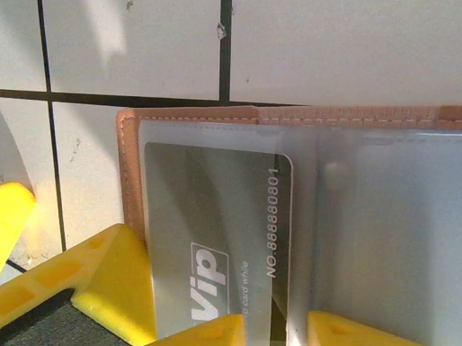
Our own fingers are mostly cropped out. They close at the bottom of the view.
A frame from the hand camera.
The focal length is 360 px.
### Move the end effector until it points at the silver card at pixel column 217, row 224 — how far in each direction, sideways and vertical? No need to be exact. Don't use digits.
two centimetres to the left, two centimetres up

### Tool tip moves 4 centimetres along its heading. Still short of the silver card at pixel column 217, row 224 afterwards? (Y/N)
N

